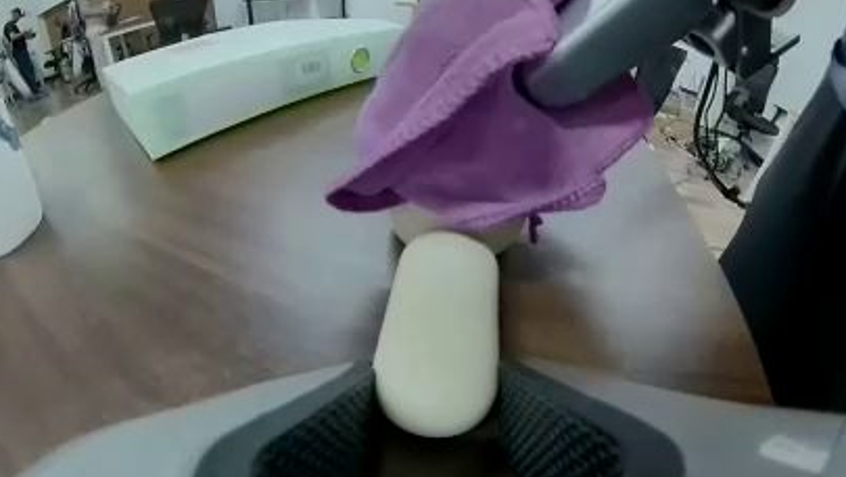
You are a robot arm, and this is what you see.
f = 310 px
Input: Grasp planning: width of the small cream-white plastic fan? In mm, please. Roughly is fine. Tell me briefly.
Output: I'd estimate 40 millimeters.
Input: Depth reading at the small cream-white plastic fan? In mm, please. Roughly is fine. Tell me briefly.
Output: Looks like 97 millimeters.
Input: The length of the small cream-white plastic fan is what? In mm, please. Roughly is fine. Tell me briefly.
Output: My estimate is 67 millimeters.
